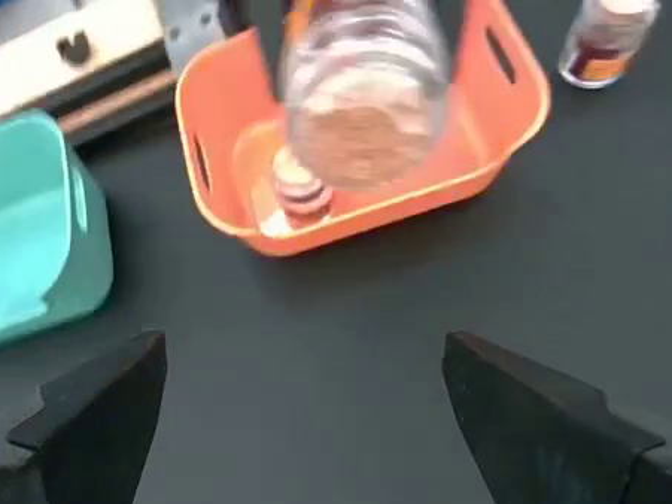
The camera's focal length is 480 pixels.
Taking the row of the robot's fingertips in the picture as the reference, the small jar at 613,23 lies above it.
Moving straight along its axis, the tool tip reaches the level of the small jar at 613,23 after 22.9 centimeters.
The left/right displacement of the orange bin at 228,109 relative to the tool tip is 3.8 centimeters to the left.
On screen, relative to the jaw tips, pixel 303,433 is lower.
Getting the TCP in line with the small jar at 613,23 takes 20.0 centimeters to the right and 9.9 centimeters up.
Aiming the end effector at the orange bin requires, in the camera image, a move up.
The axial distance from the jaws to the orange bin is 28.6 centimeters.
